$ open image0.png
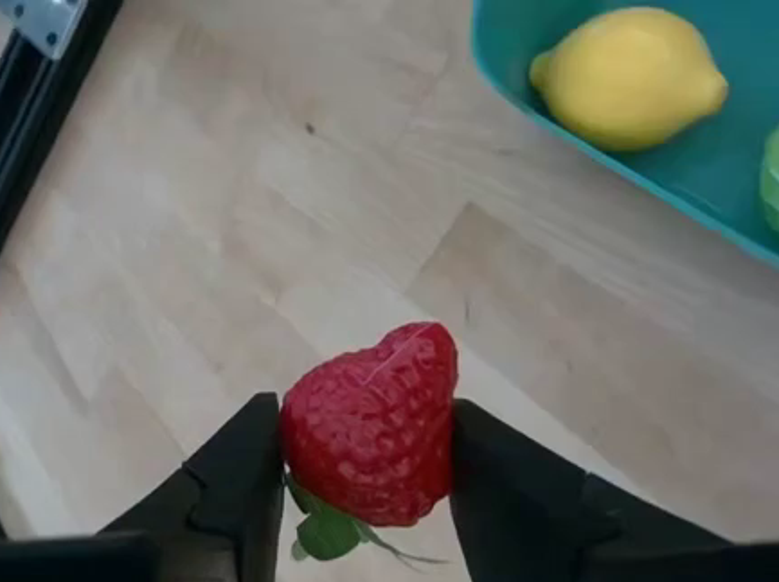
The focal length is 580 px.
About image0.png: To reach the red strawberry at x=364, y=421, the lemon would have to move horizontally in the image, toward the left.
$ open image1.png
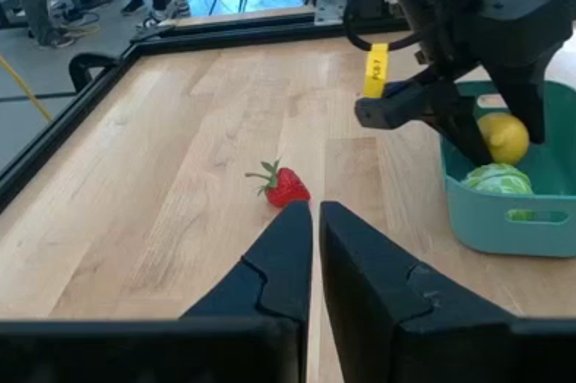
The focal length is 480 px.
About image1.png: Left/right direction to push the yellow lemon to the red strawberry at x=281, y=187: left.
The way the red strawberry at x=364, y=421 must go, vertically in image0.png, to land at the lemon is up.
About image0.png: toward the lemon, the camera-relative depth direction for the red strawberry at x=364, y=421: farther
